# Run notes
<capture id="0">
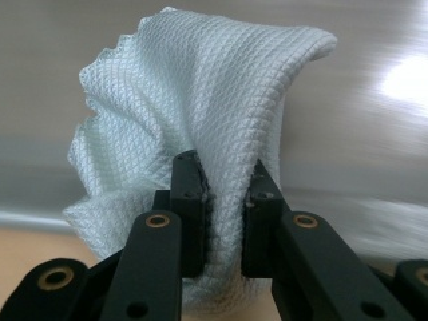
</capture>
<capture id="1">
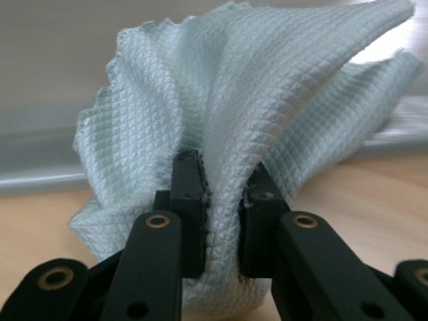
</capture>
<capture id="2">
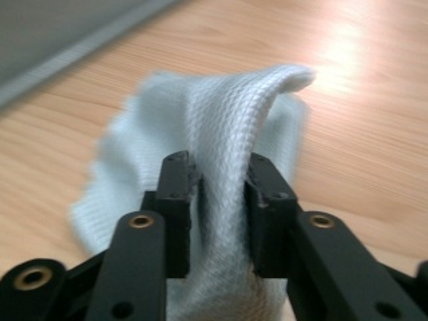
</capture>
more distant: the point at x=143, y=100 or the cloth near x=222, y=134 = The point at x=143, y=100.
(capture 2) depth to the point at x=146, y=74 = 18.5 cm.
